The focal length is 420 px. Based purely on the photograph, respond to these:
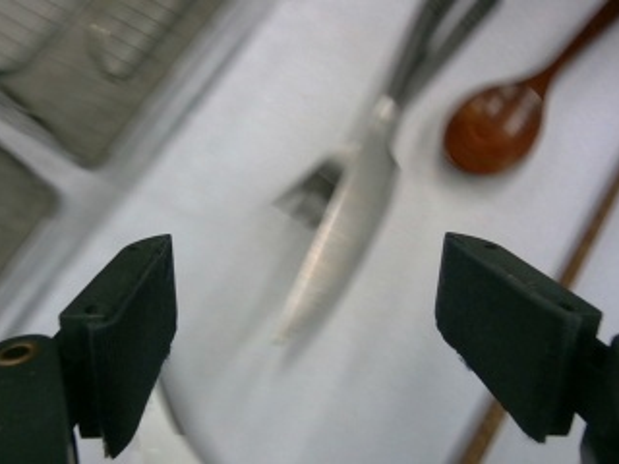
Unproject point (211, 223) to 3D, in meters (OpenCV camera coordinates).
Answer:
(-0.047, -0.004, 0.198)

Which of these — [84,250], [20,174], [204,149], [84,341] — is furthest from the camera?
[204,149]

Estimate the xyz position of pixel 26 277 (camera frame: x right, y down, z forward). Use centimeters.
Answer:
(-13.1, 2.1, 18.3)

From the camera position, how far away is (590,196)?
0.717 feet

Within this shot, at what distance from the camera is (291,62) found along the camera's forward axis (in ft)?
0.747

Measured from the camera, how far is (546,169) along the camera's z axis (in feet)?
0.726

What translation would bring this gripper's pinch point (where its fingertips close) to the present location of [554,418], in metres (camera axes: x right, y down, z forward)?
(0.041, 0.024, -0.040)

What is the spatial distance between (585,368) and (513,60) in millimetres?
215

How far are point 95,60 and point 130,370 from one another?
0.138 meters

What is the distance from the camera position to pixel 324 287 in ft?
0.561

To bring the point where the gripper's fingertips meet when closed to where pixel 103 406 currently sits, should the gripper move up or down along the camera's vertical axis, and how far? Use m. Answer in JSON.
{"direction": "down", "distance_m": 0.021}

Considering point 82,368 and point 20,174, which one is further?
point 20,174

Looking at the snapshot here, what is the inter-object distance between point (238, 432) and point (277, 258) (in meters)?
0.077

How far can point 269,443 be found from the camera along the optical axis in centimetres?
17.3

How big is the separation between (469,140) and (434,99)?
0.037m

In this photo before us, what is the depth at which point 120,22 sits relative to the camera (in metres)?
0.163

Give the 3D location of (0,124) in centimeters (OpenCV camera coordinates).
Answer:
(-15.9, -5.5, 20.2)

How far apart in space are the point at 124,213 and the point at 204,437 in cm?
10.8

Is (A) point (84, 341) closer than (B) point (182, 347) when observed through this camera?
Yes

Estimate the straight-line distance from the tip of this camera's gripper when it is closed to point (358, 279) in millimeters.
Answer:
87

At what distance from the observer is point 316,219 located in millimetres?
203

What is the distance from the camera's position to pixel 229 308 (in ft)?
0.616

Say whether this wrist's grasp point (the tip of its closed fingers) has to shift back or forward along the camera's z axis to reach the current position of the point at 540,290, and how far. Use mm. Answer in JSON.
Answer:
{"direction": "back", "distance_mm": 38}

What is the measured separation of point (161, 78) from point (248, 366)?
14.9 centimetres

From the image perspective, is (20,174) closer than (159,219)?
Yes

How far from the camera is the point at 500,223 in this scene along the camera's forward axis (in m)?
0.211

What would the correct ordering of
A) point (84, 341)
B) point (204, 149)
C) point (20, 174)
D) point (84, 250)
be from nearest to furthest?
point (84, 341) → point (20, 174) → point (84, 250) → point (204, 149)
